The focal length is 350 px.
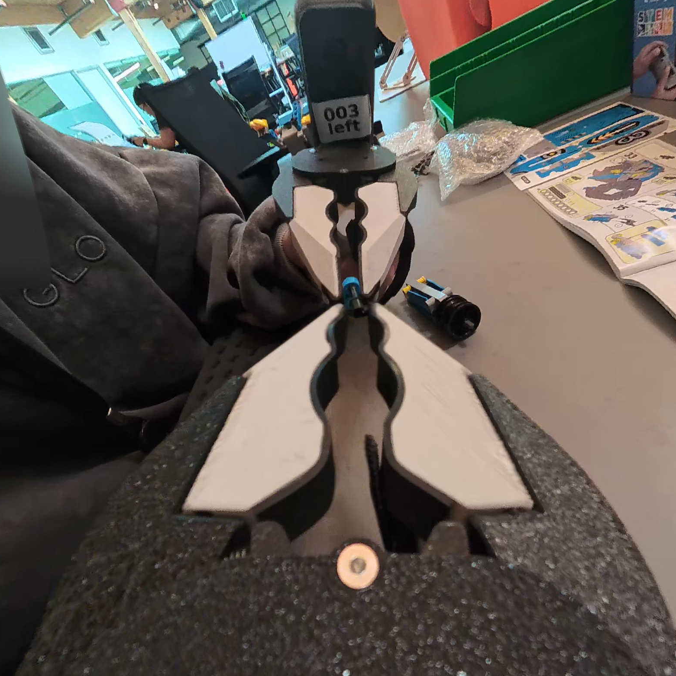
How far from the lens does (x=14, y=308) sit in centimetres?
28.2

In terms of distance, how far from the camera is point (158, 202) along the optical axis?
38.2 centimetres

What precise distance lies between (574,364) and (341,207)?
191 millimetres

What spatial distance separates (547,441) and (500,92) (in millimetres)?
555

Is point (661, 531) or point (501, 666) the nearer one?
point (501, 666)

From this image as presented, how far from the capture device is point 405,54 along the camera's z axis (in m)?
1.347

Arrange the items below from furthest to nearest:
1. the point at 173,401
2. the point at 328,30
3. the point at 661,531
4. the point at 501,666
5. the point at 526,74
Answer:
the point at 526,74 → the point at 173,401 → the point at 328,30 → the point at 661,531 → the point at 501,666

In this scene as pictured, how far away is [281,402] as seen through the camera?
87mm

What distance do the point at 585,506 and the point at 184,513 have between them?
0.238ft

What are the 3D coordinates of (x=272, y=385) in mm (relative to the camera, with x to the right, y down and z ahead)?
(-17, 13, 92)

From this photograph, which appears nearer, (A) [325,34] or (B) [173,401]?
(A) [325,34]

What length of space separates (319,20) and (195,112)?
1.356 m

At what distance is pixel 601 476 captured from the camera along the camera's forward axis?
17.0 cm

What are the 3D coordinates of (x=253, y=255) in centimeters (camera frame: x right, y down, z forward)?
(-7.4, -7.3, 32.3)

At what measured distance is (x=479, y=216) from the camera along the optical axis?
1.290 ft

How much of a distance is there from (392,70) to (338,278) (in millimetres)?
1405

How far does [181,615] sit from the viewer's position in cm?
4.7

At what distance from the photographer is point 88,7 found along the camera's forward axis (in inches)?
209.48

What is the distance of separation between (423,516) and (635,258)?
11.26 inches

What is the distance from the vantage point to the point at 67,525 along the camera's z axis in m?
0.254

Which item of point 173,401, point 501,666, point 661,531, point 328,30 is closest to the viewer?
point 501,666

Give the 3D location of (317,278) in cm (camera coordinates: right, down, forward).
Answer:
(-0.9, -2.8, 17.0)
